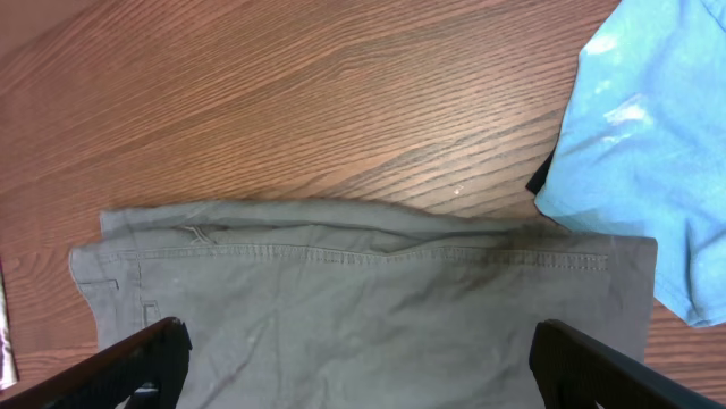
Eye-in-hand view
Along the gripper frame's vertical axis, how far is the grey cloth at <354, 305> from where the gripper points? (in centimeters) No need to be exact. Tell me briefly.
Shift 14 centimeters down.
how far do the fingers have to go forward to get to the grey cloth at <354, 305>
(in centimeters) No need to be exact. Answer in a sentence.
Moving straight along its axis, the tool tip reaches the level of the grey cloth at <354, 305> after 18 centimeters.
